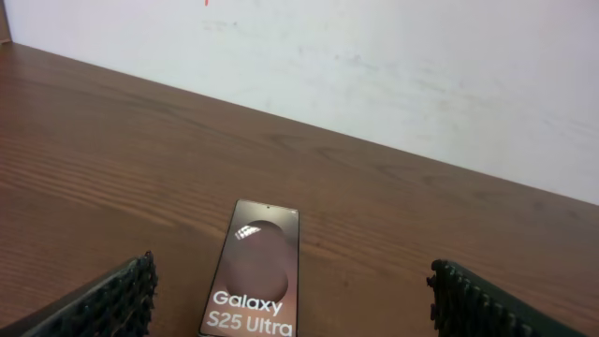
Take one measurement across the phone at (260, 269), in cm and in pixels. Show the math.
Physical size ≈ 7.5 cm
Edges: (217, 268), (297, 270)
Size in the image = sqrt((297 - 217)^2 + (270 - 268)^2) = 80 px
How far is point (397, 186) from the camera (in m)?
0.506
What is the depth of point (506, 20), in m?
0.510
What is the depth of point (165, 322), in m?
0.230
